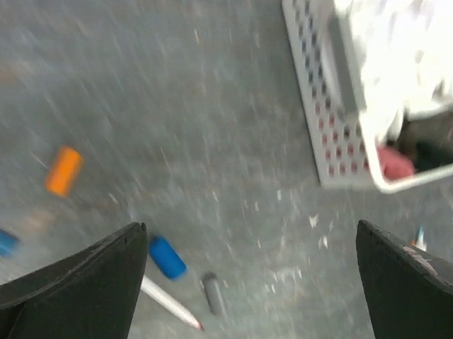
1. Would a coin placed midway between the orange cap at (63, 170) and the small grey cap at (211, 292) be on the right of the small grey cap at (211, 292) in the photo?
No
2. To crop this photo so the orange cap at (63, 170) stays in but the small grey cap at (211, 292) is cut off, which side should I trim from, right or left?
Right
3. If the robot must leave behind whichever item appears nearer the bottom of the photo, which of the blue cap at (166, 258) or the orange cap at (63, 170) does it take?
The orange cap
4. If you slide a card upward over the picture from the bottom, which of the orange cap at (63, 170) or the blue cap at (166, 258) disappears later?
The orange cap
